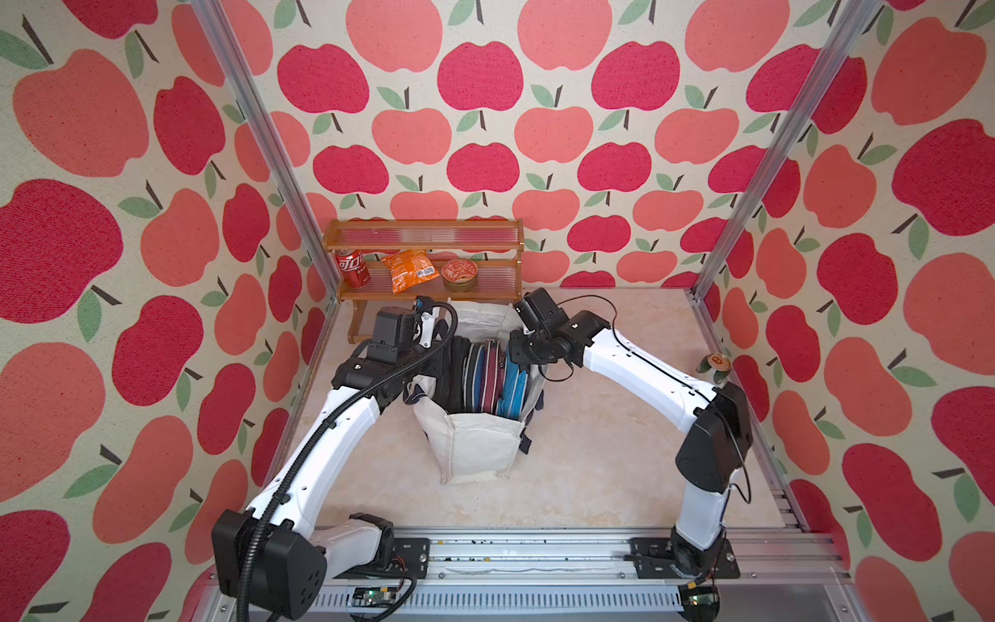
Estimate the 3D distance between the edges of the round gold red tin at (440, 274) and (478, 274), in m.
0.100
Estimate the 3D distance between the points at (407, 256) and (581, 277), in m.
0.562
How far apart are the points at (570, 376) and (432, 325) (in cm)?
27.2
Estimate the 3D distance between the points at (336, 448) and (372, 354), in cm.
16.7
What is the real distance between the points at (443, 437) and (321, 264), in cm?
71.9
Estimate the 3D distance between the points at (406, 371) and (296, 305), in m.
0.661
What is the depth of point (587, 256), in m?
1.185
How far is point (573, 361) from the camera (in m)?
0.615
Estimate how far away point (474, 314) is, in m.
0.855
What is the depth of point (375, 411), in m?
0.528
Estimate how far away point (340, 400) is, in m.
0.507
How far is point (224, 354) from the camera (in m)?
0.765
